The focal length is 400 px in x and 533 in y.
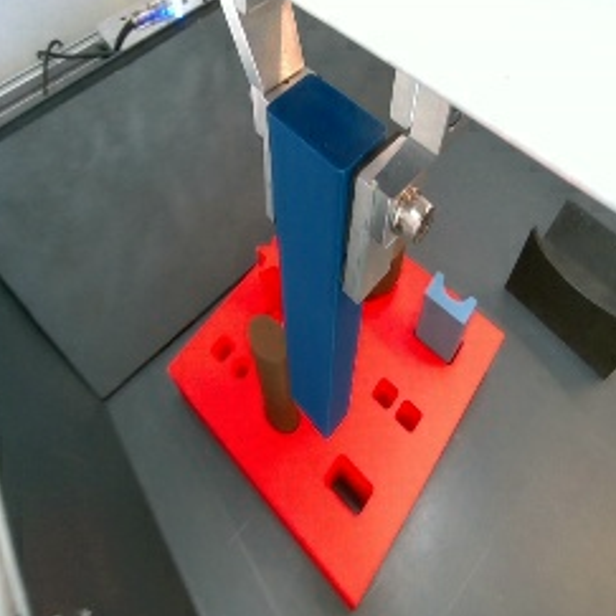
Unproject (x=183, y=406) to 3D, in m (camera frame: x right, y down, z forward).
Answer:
(-0.130, 0.078, 0.412)

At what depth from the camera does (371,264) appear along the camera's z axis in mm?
135

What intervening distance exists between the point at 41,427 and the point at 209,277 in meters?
0.20

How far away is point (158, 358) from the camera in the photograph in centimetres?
43.7

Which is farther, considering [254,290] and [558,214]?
[558,214]

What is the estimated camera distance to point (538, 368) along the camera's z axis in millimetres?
415

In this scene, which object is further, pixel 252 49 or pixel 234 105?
pixel 234 105

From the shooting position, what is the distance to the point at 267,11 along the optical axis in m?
0.12

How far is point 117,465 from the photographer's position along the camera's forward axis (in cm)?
36.8

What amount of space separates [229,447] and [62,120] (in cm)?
28.7

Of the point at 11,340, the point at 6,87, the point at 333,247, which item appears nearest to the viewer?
the point at 333,247

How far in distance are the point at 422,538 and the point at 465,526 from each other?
40 mm

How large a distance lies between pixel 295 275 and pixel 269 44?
6.6 centimetres

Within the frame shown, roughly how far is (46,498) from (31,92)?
0.68 metres

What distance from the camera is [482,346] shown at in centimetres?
37.3

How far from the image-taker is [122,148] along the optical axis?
1.328 ft

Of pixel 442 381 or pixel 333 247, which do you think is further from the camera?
pixel 442 381

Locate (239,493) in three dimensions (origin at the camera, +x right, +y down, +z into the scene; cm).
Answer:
(-6.5, 13.2, 37.3)

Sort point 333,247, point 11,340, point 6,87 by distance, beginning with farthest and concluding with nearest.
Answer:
1. point 6,87
2. point 11,340
3. point 333,247

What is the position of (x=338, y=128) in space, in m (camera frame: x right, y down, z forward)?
(0.009, -0.041, 0.122)

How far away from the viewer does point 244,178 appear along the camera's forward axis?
1.527ft

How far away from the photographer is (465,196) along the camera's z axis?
523 mm

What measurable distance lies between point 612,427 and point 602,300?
0.11 metres
